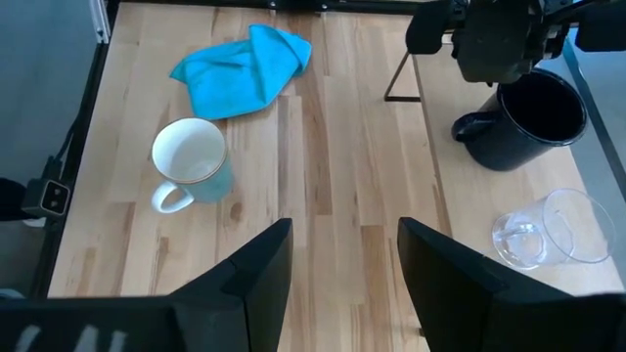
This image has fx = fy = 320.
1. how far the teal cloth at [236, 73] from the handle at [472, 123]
A straight line from the teal cloth at [236, 73] to the handle at [472, 123] would be 41.7 centimeters long.
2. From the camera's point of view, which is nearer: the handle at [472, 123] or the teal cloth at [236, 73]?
Of the handle at [472, 123] and the teal cloth at [236, 73], nearest the camera position is the handle.
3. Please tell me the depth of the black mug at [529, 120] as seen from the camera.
The black mug at [529, 120] appears at a camera distance of 39.0 centimeters.
